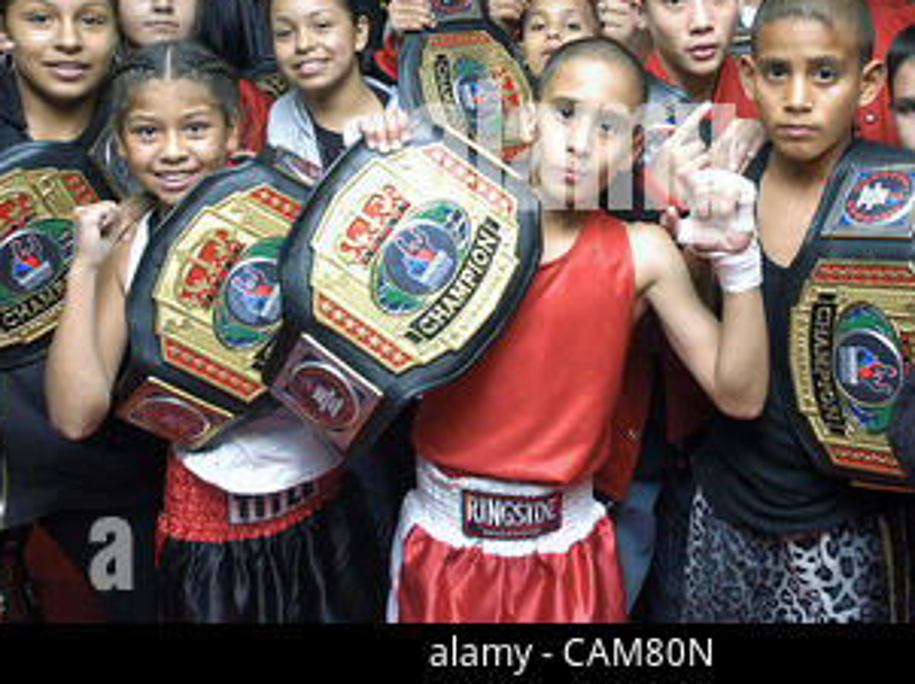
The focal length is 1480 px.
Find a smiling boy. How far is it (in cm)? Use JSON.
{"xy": [764, 460], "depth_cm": 182.4}
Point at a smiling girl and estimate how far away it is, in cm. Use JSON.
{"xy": [253, 451], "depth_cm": 187.8}
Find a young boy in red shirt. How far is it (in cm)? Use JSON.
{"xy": [569, 369], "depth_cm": 177.2}
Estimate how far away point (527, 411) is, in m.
1.77
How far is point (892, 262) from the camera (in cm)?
169.8
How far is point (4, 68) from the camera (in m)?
2.08
